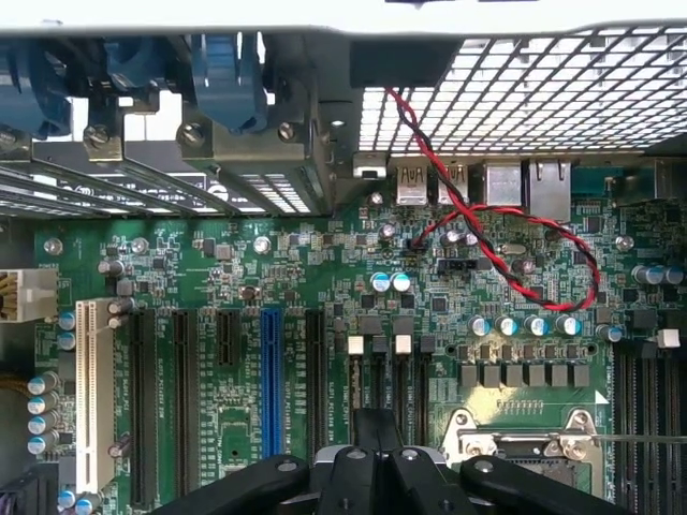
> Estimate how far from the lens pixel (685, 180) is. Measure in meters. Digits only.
0.175
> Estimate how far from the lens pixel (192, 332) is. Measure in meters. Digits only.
0.199
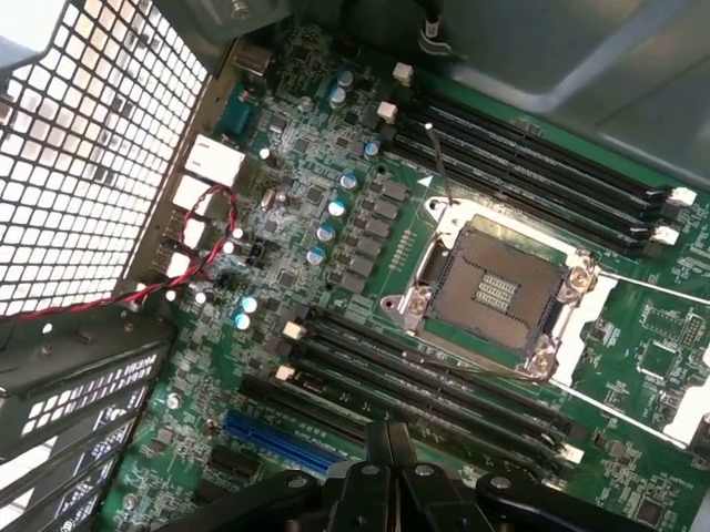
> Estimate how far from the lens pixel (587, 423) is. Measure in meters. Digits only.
0.227
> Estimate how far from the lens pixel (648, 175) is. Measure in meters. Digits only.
0.223
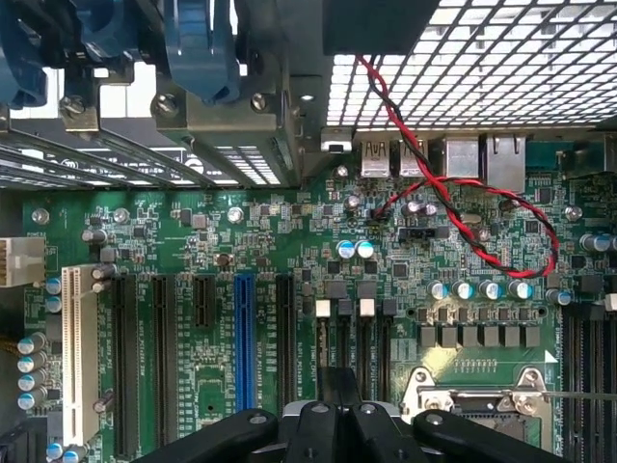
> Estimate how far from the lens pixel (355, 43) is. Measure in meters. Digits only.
0.062
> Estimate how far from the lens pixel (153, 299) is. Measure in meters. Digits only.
0.188
